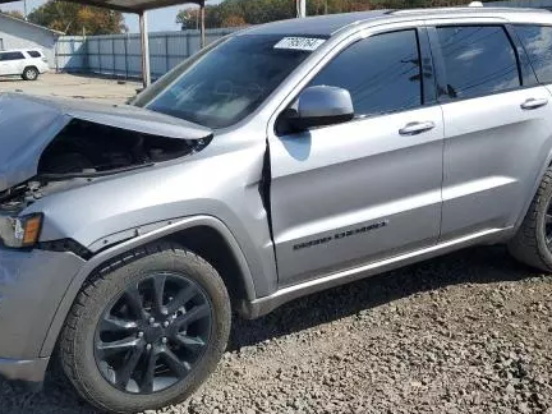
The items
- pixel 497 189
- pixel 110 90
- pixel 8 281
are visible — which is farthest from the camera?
pixel 110 90

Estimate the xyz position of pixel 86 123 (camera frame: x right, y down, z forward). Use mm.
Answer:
(-932, -411, 3395)

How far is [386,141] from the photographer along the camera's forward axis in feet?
12.8

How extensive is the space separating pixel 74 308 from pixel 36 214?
1.48ft

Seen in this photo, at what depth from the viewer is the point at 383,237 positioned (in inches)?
157

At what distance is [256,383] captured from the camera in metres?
3.65

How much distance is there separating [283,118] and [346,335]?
55.4 inches

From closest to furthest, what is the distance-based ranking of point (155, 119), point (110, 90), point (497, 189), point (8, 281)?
point (8, 281) < point (155, 119) < point (497, 189) < point (110, 90)

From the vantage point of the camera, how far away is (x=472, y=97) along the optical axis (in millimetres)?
4341

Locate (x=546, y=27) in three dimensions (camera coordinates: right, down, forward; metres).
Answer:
(1.89, -1.26, 4.93)

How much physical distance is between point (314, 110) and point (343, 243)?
0.77 m

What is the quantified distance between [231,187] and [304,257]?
593mm

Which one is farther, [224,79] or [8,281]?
[224,79]

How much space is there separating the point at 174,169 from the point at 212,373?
115 cm

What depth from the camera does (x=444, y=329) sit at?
13.9 ft

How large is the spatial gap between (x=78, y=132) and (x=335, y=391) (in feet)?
6.13

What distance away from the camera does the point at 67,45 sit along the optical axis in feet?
163

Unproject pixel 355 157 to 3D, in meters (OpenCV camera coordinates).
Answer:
(0.43, -0.27, 3.78)

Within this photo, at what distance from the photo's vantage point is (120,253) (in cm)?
311

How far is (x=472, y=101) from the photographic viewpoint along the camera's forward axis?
4318 mm

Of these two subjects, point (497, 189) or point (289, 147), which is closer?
point (289, 147)

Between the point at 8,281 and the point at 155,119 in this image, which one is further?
the point at 155,119

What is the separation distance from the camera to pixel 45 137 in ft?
10.7
